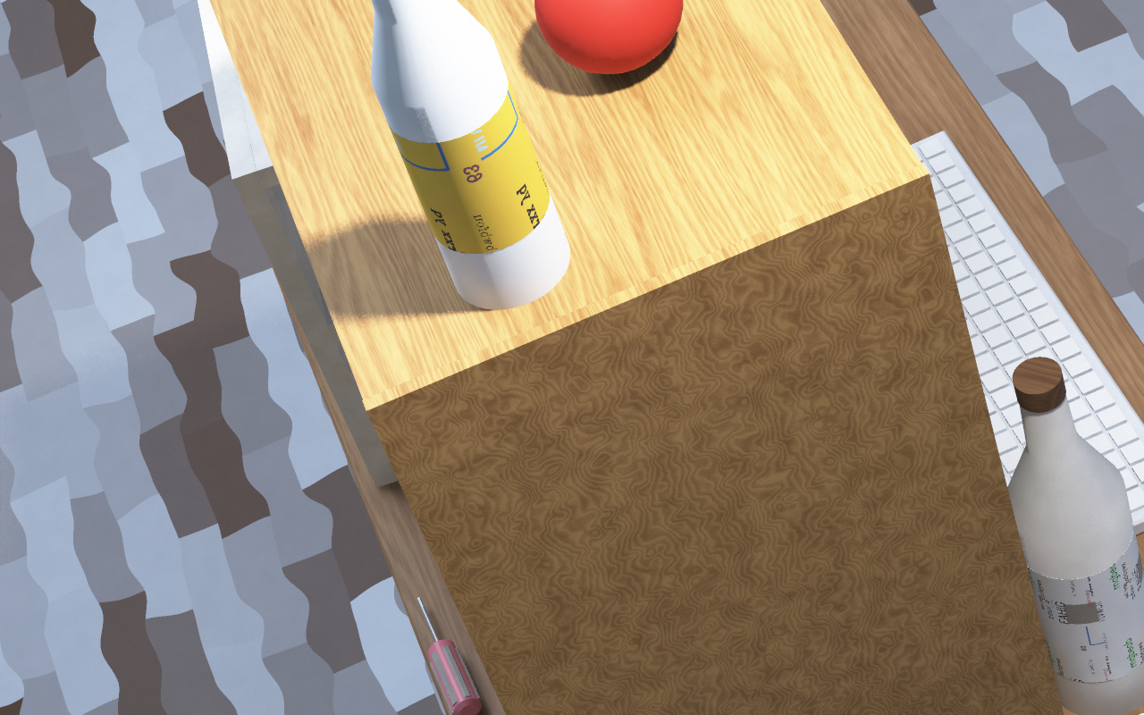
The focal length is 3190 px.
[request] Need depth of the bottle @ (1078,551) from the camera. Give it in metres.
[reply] around 1.98 metres
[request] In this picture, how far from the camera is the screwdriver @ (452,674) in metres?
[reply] around 2.25 metres
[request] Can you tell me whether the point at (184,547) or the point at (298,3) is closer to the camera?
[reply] the point at (298,3)
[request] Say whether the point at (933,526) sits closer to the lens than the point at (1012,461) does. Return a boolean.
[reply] true
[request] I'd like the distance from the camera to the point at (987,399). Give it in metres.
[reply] around 2.30 metres
